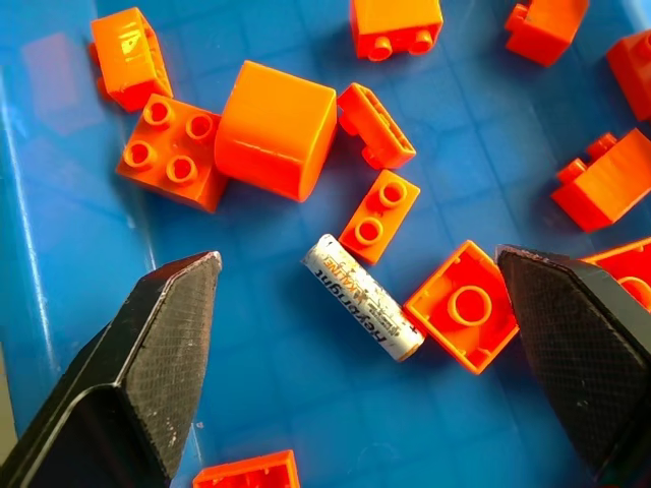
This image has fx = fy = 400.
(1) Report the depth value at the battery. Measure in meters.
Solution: 0.126m
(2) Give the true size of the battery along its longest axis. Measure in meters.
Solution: 0.046m
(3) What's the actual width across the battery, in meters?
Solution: 0.013m
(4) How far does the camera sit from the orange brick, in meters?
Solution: 0.135m
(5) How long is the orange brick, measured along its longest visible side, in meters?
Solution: 0.030m
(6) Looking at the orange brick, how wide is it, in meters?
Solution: 0.015m
